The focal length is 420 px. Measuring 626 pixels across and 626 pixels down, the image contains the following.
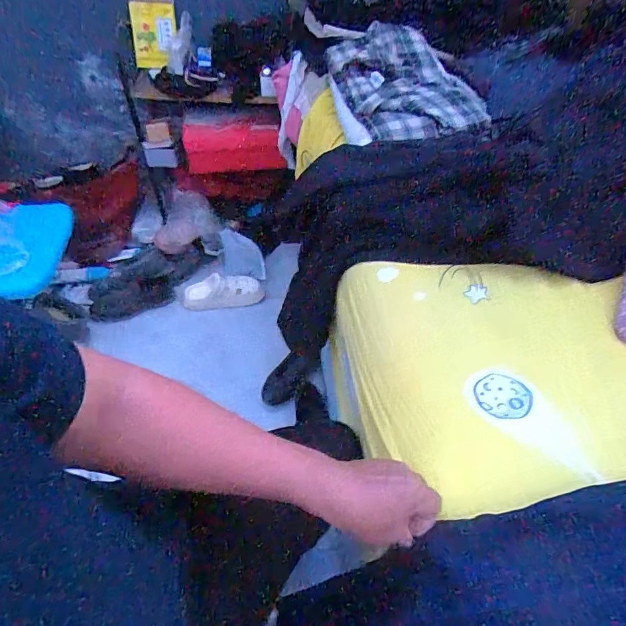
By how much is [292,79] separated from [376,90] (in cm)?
36.7

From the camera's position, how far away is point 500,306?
24.83 inches

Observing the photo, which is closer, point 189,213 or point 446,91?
point 446,91

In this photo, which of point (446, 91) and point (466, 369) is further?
point (446, 91)

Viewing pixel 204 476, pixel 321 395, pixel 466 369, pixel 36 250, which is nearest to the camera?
pixel 204 476

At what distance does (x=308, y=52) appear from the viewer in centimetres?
103.4

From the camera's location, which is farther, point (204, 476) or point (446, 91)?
point (446, 91)

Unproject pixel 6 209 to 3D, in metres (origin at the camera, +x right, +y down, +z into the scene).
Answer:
(-0.847, -0.287, 1.156)

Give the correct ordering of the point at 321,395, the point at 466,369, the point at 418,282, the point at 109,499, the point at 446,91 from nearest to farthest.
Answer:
1. the point at 109,499
2. the point at 466,369
3. the point at 418,282
4. the point at 446,91
5. the point at 321,395

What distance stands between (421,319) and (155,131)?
1084 mm

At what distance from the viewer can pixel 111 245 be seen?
1.453 meters

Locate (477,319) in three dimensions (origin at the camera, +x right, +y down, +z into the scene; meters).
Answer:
(0.241, 0.009, 0.615)

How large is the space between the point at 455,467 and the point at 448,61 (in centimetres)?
86.4

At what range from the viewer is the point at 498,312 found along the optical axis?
625mm

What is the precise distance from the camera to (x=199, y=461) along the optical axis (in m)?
0.356

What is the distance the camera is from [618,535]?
0.409m

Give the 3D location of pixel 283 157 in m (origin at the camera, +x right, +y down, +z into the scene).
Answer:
(-0.090, -0.473, 1.274)

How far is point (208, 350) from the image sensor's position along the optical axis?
4.491 ft

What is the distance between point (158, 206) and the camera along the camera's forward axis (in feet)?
4.743

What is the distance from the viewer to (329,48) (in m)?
0.965

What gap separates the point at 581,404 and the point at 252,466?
421 mm

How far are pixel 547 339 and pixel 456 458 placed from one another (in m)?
0.226

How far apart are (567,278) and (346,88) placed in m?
0.587
